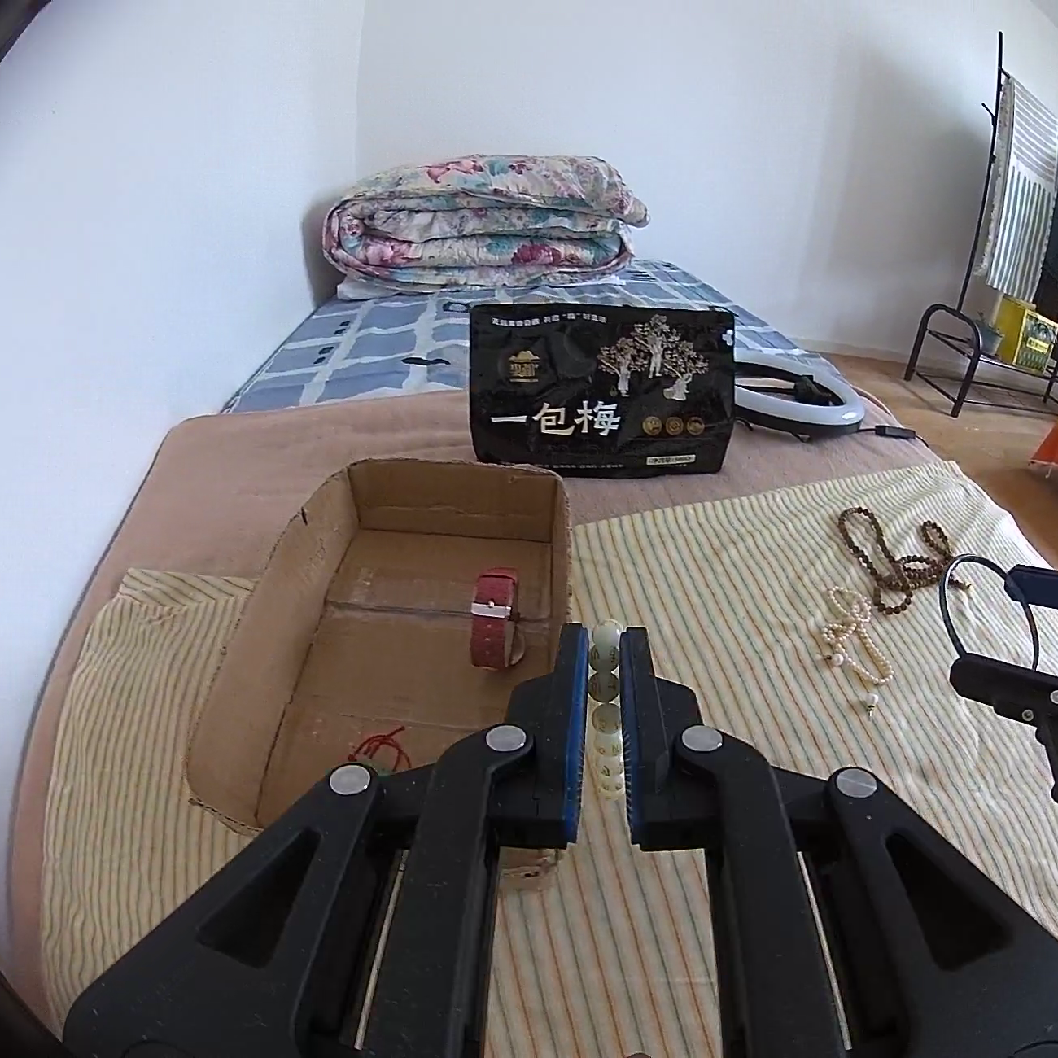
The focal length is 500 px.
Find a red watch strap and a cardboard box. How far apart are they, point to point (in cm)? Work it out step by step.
Red watch strap: at (496, 585), depth ≈ 26.1 cm
Cardboard box: at (351, 637), depth ≈ 28.3 cm
Gap across the image ≈ 11.0 cm
Depth gap = 28.3 - 26.1 = 2.2 cm
Straight-line distance = √(gap across the image² + depth gap²) = √(11.0² + 2.2²) = 11.2 cm
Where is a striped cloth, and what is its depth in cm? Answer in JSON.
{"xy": [564, 942], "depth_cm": 16.5}
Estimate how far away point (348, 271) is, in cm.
92.3
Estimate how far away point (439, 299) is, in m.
0.98
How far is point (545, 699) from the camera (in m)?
0.09
